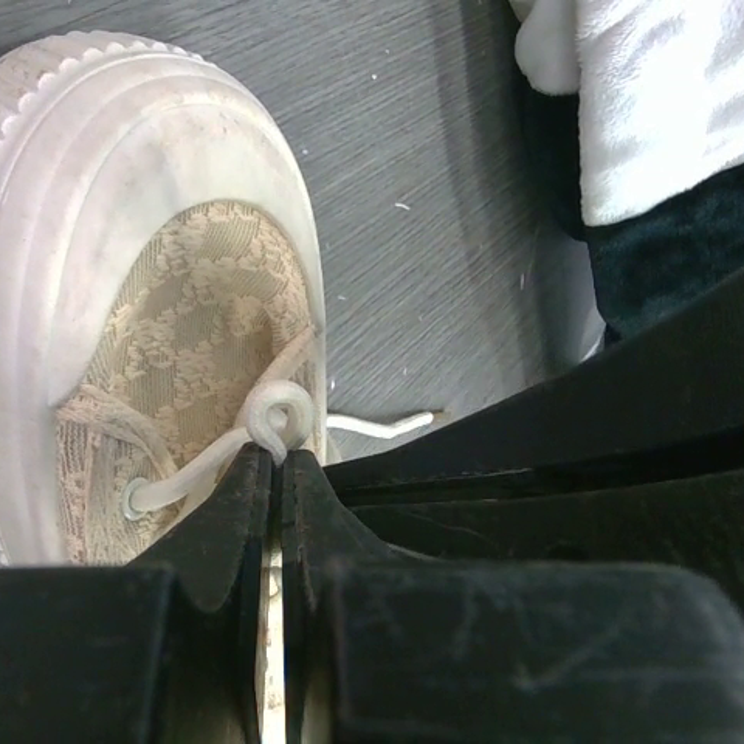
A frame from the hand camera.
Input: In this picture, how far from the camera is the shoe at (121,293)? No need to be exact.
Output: Approx. 12 cm.
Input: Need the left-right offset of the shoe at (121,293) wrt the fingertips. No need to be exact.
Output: Left by 3 cm.
